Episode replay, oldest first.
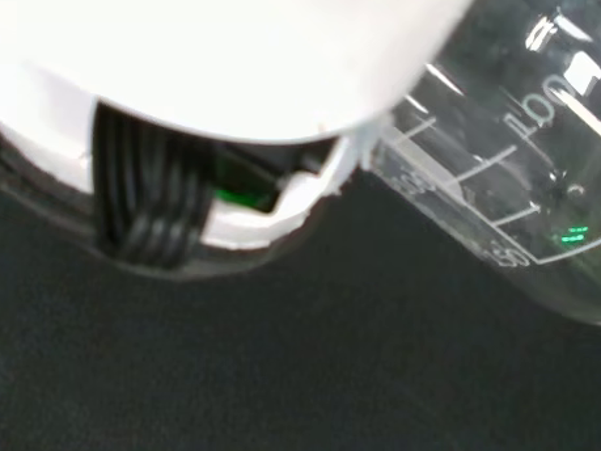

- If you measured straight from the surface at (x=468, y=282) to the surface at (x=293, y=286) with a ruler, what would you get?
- My estimate is 67 millimetres.
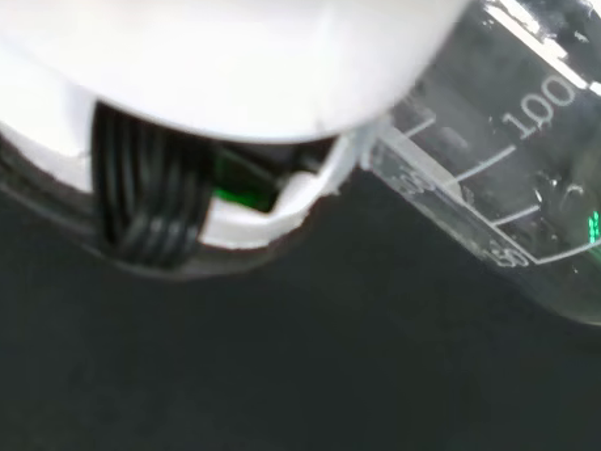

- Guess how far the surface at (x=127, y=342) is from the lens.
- Roughly 247 millimetres from the viewpoint.
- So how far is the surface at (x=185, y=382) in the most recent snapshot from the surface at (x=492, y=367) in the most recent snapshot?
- That's roughly 102 millimetres.
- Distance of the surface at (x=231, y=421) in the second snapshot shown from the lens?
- Roughly 249 millimetres.
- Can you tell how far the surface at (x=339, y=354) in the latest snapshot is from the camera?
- Roughly 259 millimetres.
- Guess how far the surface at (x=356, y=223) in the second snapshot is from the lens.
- Estimated at 268 millimetres.
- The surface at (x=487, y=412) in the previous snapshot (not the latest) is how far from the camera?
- The depth is 293 millimetres.
